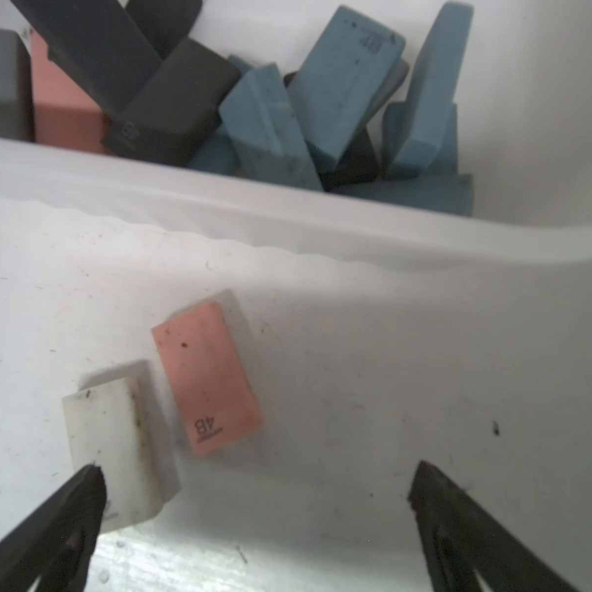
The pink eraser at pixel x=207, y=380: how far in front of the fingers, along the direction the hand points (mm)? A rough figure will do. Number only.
27
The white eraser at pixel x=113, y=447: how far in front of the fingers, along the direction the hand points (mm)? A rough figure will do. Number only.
16
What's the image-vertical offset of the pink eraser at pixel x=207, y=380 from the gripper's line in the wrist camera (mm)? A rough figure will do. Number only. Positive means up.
12
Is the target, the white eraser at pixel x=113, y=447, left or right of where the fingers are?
left
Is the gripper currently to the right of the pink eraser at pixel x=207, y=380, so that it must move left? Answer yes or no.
Yes.
